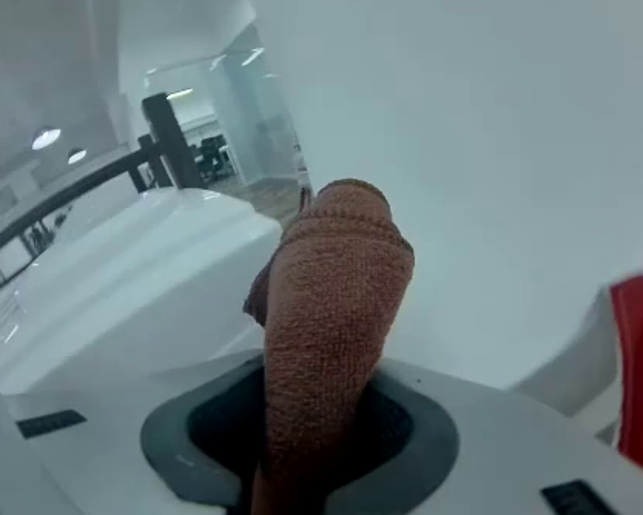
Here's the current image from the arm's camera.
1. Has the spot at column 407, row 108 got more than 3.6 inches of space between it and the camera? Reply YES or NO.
YES.
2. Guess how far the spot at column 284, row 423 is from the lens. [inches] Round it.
3 inches.
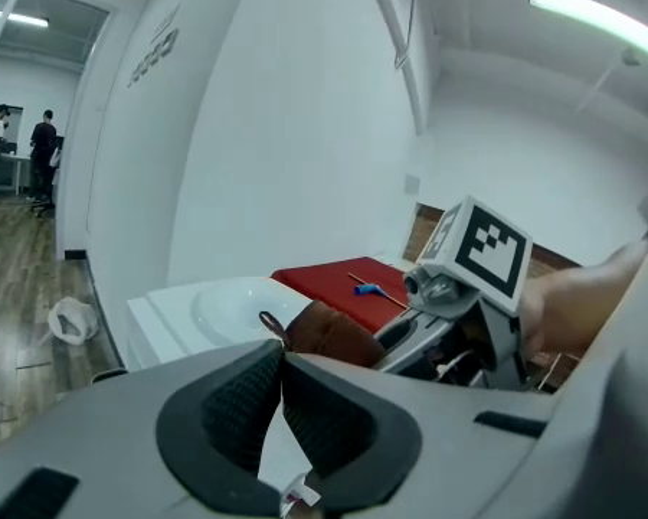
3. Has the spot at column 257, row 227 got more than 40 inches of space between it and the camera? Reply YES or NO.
NO.
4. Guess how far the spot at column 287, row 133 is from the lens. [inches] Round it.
22 inches.
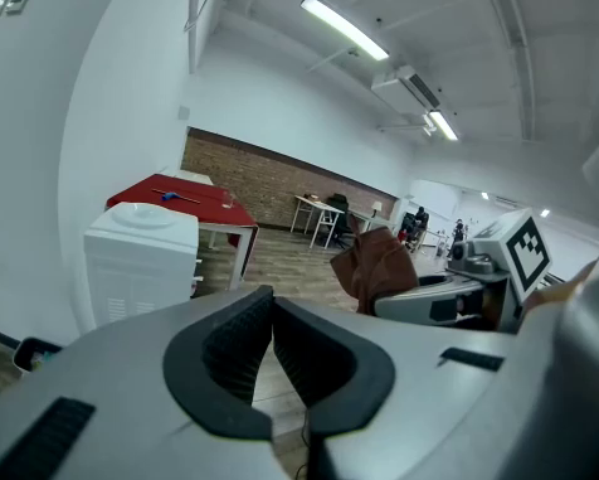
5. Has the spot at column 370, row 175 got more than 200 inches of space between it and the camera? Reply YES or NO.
NO.
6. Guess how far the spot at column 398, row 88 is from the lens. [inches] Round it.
80 inches.
